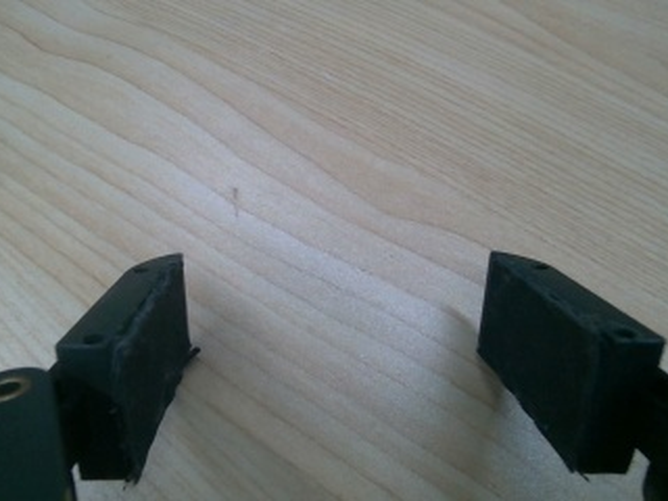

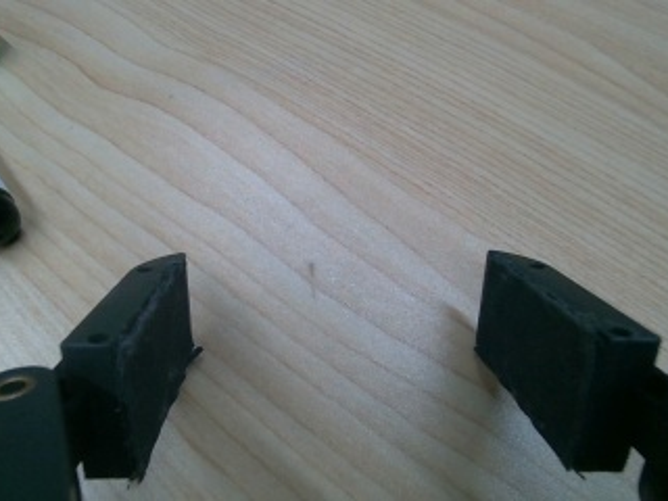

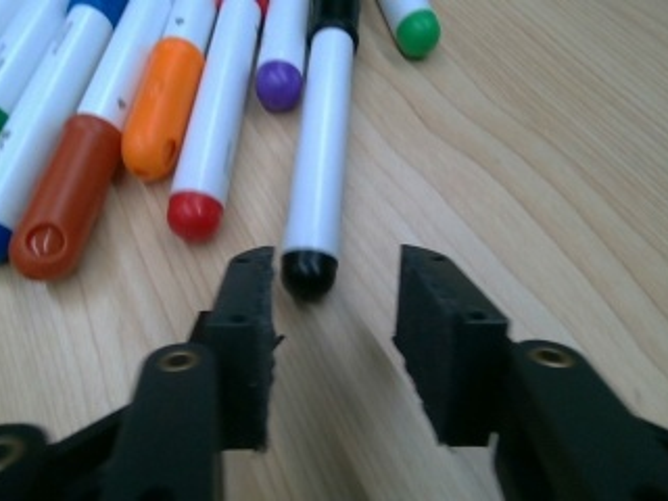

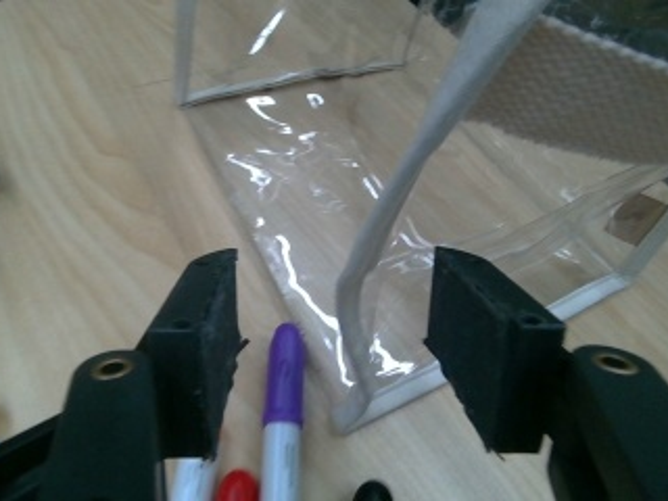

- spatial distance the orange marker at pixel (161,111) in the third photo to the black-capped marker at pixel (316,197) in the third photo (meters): 0.05
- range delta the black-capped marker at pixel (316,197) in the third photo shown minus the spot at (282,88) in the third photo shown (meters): -0.02
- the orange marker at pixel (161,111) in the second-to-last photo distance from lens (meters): 0.13
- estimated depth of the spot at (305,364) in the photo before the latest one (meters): 0.11
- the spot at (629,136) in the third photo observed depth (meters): 0.16
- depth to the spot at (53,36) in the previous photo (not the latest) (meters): 0.14
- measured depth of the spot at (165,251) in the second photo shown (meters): 0.11
